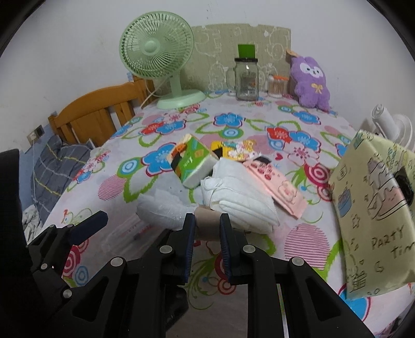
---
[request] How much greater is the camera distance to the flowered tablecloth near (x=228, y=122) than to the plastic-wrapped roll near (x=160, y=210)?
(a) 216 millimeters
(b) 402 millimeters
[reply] (a) 216 millimeters
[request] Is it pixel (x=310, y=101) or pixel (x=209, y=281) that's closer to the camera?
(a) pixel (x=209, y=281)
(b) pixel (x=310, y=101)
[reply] (a) pixel (x=209, y=281)
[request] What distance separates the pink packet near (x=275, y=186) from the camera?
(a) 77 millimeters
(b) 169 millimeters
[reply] (b) 169 millimeters
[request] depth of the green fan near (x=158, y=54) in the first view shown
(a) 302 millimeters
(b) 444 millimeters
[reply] (a) 302 millimeters
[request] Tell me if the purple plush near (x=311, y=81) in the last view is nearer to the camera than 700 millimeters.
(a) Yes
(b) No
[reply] (a) Yes
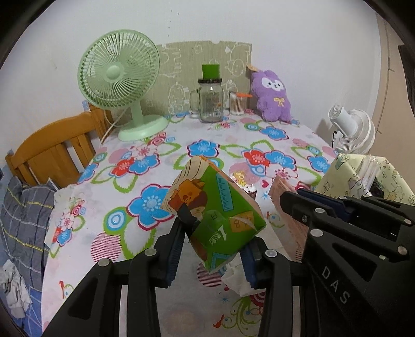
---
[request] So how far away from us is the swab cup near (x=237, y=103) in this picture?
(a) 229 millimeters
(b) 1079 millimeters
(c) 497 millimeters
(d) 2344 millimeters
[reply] (c) 497 millimeters
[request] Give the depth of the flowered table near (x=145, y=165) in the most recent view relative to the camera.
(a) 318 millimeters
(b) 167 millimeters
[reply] (a) 318 millimeters
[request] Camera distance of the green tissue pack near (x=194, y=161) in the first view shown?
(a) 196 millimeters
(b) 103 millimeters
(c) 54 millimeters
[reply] (a) 196 millimeters
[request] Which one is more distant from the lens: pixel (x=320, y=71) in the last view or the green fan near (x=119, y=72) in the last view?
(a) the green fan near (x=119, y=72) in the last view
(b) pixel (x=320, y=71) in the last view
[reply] (b) pixel (x=320, y=71) in the last view
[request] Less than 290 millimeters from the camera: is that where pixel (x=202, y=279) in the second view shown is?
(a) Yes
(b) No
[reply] (a) Yes
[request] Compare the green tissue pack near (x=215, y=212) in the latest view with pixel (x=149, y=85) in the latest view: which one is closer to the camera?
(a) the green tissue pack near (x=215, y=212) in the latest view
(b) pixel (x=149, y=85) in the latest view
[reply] (a) the green tissue pack near (x=215, y=212) in the latest view
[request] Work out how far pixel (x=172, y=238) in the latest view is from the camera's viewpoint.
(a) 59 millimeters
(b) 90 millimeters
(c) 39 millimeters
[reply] (b) 90 millimeters
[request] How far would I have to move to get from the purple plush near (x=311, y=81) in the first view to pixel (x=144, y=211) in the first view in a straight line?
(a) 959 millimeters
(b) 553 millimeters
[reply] (b) 553 millimeters
